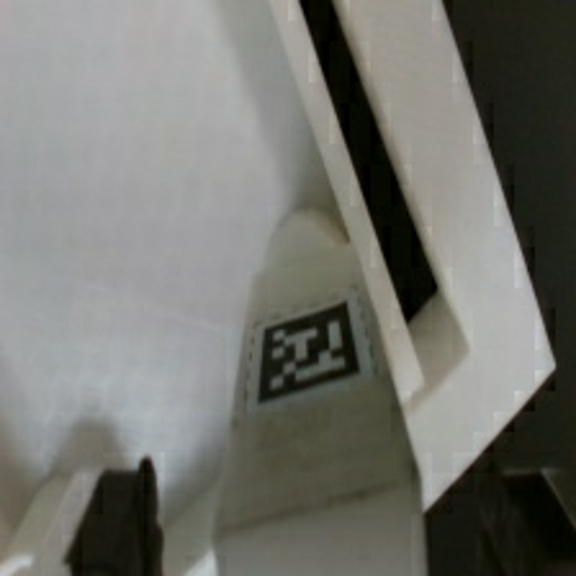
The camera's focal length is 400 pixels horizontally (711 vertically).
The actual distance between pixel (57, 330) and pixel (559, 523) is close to 15.4 cm.
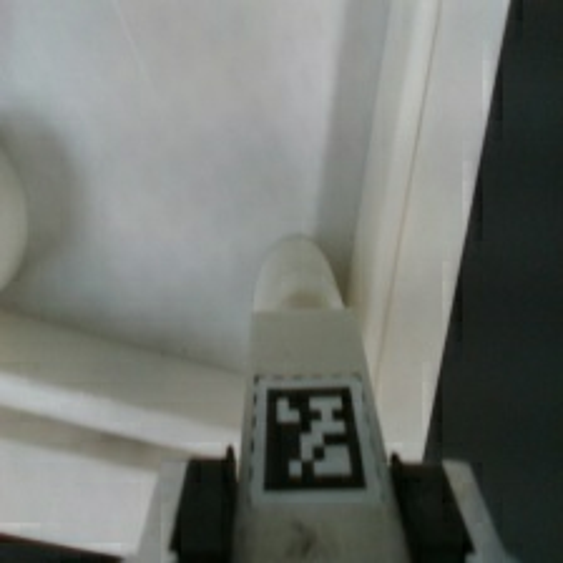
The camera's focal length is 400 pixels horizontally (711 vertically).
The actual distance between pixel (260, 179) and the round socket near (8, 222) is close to 8.5 cm.
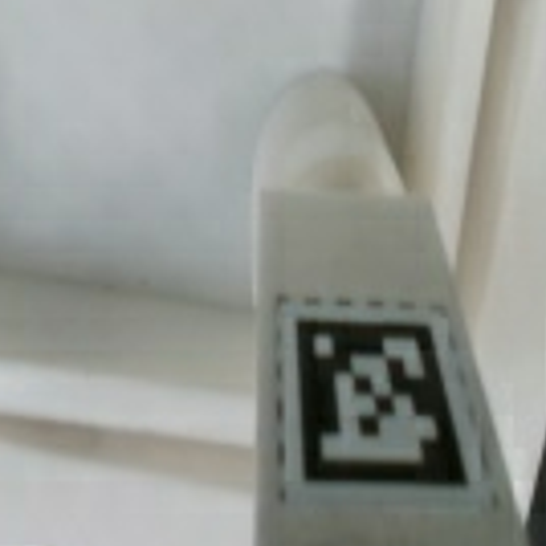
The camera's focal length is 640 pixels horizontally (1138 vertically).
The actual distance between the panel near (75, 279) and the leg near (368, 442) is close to 9.3 cm.
